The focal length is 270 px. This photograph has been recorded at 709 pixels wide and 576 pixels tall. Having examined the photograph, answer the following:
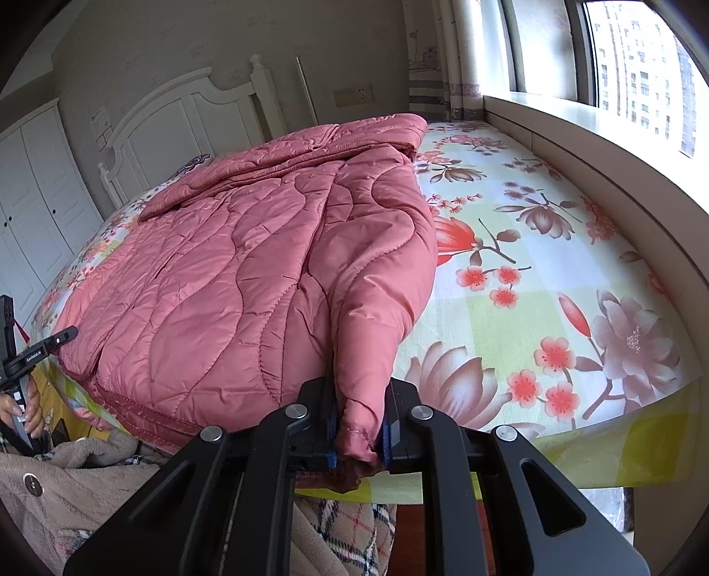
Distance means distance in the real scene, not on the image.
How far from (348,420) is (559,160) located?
0.37m

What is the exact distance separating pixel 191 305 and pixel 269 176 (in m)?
0.23

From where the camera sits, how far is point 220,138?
1.14 m

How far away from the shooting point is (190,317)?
0.17m

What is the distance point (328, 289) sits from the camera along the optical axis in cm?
14.9

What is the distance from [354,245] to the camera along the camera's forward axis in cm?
16.1

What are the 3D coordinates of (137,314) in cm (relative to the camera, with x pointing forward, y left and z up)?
(18.1, 19.3, -2.0)

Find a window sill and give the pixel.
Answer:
(598, 146)

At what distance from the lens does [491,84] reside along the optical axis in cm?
48.7

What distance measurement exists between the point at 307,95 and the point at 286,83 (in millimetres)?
142

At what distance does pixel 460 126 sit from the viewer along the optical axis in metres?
0.46

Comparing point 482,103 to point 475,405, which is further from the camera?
point 482,103

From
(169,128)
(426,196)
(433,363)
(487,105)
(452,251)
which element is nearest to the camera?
(433,363)

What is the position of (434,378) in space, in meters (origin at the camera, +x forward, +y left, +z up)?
(0.122, -0.037, -0.042)

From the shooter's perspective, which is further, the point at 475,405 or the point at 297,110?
the point at 297,110

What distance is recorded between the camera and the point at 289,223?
22.3 cm

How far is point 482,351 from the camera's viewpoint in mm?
125

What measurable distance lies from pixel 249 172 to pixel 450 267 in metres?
0.32
